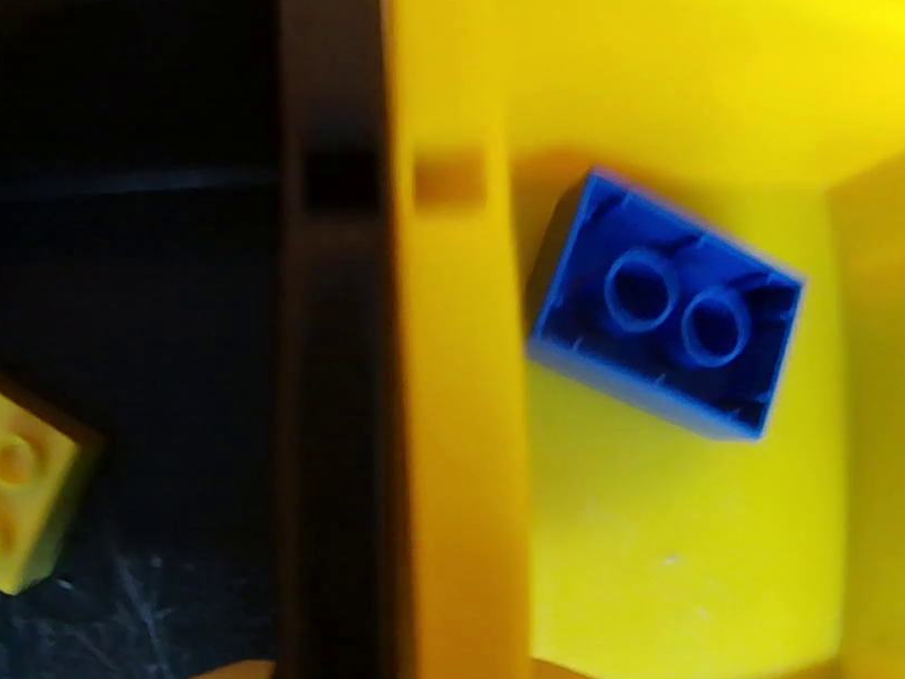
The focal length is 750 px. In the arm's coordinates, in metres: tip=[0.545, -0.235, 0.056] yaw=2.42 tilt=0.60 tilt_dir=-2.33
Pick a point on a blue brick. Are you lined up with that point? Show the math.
Blue brick: at (651, 309)
Where the gripper would land if lowered straight down: (331, 651)
Error right in the image ≈ 0.056 m
Error up in the image ≈ 0.050 m
Image right, in the arm's axes = (cos(yaw), sin(yaw)) = (cos(2.42), sin(2.42)) = (-0.751, 0.661)
Image up, in the arm's axes = (-sin(yaw), cos(yaw)) = (-0.661, -0.751)
Move = error right × image right + error up × image up = 0.056 × (-0.751, 0.661) + 0.050 × (-0.661, -0.751) = (-0.075, -0.001) m
Target = tip + move = (0.545, -0.235) + (-0.075, -0.001) = (0.470, -0.236) m
Distance to move = √((-0.075)² + (-0.001)²) = 0.075 m
Lined up (within 0.02 m)? 0.075 ≥ 0.02, so no
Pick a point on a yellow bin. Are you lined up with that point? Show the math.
Yellow bin: at (856, 584)
Where the gripper would land if lowered straight down: (331, 651)
Error right in the image ≈ 0.121 m
Error up in the image ≈ -0.012 m, after correcting for the viewing angle (in raw pixels, the point is above the landing spot)
Image right, in the arm's axes = (cos(yaw), sin(yaw)) = (cos(2.42), sin(2.42)) = (-0.751, 0.661)
Image up, in the arm's axes = (-sin(yaw), cos(yaw)) = (-0.661, -0.751)
Move = error right × image right + error up × image up = 0.121 × (-0.751, 0.661) + (-0.012) × (-0.661, -0.751) = (-0.083, 0.089) m
Target = tip + move = (0.545, -0.235) + (-0.083, 0.089) = (0.462, -0.146) m
Distance to move = √((-0.083)² + 0.089²) = 0.122 m
Lined up (within 0.02 m)? 0.122 ≥ 0.02, so no
